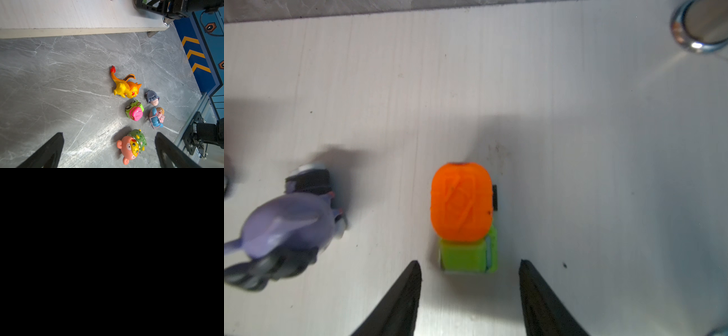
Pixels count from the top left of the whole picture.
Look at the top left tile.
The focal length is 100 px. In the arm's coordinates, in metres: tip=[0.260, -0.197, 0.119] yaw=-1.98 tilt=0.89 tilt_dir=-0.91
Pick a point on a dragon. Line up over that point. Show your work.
Dragon: pixel (125, 88)
Where the gripper would land: (81, 125)
Offset right in the image ≈ 0.082 m
Offset up in the image ≈ 0.072 m
Image right, in the arm's axes = (cos(yaw), sin(yaw)) = (cos(-1.98), sin(-1.98)) = (-0.398, -0.917)
Image up, in the arm's axes = (-sin(yaw), cos(yaw)) = (0.917, -0.398)
Move = offset right · image right + offset up · image up = 0.082 · (-0.398, -0.917) + 0.072 · (0.917, -0.398) = (0.033, -0.104) m
New position = tip + move = (0.260, -0.197) + (0.033, -0.104) = (0.293, -0.301) m
Length of the move = √(0.033² + (-0.104)²) = 0.109 m
Lined up to begin with (within 0.02 m)? 0.109 ≥ 0.02, so no
